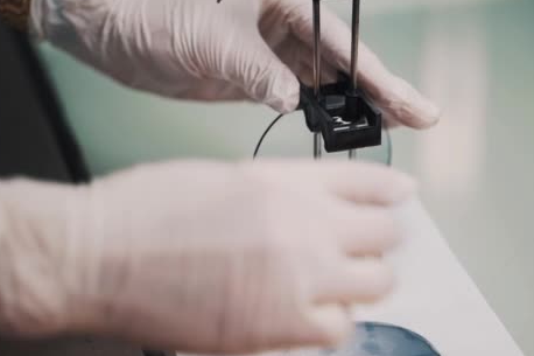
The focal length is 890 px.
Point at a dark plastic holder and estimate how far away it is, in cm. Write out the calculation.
Pixel: (342, 117)
Edges: (301, 95), (380, 139)
Apparent size = √((380 - 301)² + (139 - 95)²) = 90 px
Actual size ≈ 5.0 cm
Distance = focal length × actual size / apparent size = 890 × 5.0 / 90 = 49.4 cm
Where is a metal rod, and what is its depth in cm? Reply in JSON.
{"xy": [355, 40], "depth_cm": 48.8}
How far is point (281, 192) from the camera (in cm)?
39.8
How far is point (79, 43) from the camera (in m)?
0.644
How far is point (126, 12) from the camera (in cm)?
61.9
